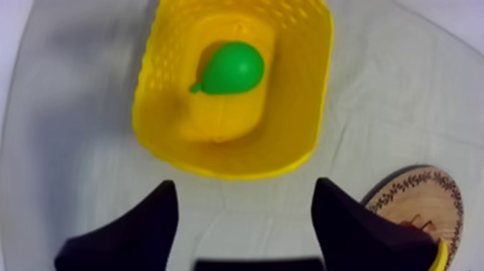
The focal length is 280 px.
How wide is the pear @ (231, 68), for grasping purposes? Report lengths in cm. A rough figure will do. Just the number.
6
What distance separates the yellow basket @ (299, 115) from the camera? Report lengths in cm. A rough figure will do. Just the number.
33
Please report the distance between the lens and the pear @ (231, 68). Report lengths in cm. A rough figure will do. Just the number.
32
